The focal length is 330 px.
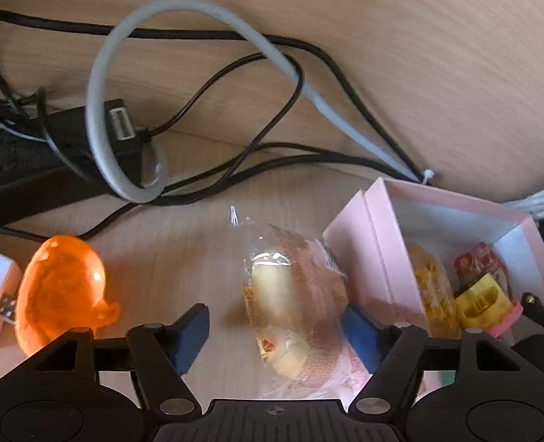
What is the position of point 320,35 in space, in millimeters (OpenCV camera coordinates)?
(28, -109, 174)

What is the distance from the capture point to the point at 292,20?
0.547 feet

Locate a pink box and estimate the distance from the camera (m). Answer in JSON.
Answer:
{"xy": [380, 247], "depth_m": 0.168}

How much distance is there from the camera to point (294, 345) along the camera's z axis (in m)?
0.133

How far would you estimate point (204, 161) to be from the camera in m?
0.224

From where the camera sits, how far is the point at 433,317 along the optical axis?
0.594ft

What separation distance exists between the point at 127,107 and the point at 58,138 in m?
0.063

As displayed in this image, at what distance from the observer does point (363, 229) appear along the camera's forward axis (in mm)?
183

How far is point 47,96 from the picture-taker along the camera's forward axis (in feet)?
0.610

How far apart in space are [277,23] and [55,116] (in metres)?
0.141

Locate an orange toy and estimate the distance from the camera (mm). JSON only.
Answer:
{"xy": [58, 288], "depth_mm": 128}

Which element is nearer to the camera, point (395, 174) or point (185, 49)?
point (185, 49)

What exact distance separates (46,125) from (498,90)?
0.969 ft

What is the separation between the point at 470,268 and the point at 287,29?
0.738 ft

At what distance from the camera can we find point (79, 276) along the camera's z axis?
137 millimetres

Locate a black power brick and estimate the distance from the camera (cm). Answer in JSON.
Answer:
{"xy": [34, 162], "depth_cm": 14.8}

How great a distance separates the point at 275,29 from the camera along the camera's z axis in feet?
0.562

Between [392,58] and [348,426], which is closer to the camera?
[348,426]

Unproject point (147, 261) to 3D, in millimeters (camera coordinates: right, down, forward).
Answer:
(-69, 22, 176)

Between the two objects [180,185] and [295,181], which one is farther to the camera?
[295,181]
